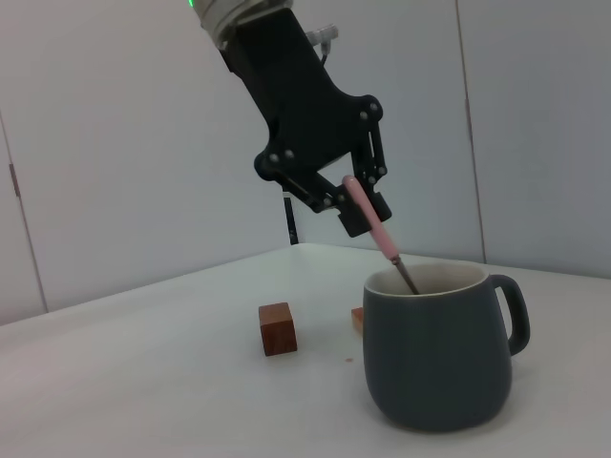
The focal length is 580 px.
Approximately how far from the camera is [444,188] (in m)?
0.74

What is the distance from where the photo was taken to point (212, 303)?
2.379 ft

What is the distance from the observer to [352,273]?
76.7 cm

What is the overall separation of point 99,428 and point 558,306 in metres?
0.40

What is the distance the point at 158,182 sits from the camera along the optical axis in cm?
90.2

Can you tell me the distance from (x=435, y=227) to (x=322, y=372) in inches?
14.37

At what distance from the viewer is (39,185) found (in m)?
0.82

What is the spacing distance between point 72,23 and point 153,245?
0.34 meters

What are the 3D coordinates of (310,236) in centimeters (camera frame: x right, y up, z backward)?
(-0.2, -1.0, -102.0)

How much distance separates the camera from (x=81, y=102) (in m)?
0.84

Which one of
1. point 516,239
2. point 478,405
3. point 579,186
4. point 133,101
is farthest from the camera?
point 133,101

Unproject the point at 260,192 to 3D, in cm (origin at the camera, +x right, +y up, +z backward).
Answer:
(-8.9, 6.6, -99.3)

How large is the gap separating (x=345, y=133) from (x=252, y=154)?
0.63 metres

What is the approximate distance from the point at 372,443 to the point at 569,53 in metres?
0.43

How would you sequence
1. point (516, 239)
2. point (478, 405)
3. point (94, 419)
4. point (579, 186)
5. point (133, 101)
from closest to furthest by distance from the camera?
point (478, 405), point (94, 419), point (579, 186), point (516, 239), point (133, 101)

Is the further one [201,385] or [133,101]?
[133,101]

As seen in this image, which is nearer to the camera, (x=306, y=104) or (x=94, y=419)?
(x=306, y=104)

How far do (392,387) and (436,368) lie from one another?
31 mm

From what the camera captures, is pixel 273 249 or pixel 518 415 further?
pixel 273 249

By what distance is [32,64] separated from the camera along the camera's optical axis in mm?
802

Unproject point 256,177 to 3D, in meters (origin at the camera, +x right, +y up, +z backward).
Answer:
(-0.095, 0.090, -0.988)

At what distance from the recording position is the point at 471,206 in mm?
715

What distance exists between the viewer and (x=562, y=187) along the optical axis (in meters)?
0.61
